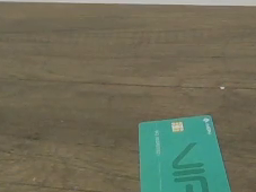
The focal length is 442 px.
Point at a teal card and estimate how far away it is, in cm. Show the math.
Position in the image: (184, 165)
Edge pixels: (139, 168), (223, 159)
Size in the image = sqrt((223 - 139)^2 + (168 - 159)^2) = 84 px
Real size: about 5.6 cm
Depth = focal length * real size / size in the image = 442 * 5.6 / 84 = 29.5 cm
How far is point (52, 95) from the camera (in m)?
0.367
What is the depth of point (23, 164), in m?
0.298
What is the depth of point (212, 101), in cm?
34.7
